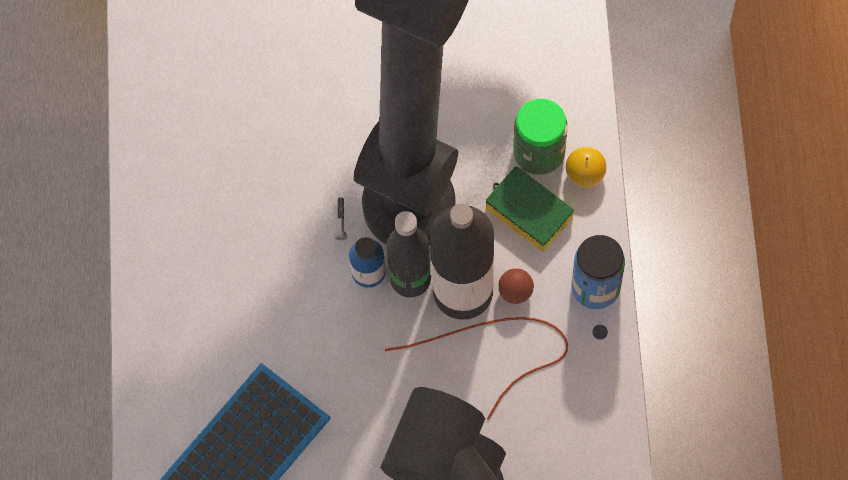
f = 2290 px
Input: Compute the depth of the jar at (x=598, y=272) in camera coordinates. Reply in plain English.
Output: Looking through the camera, the jar at (x=598, y=272) is about 3.21 m away.
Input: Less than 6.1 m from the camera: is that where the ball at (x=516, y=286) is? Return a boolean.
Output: True
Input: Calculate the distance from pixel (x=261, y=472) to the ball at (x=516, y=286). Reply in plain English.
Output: distance from pixel (x=261, y=472) to the ball at (x=516, y=286) is roughly 0.45 m
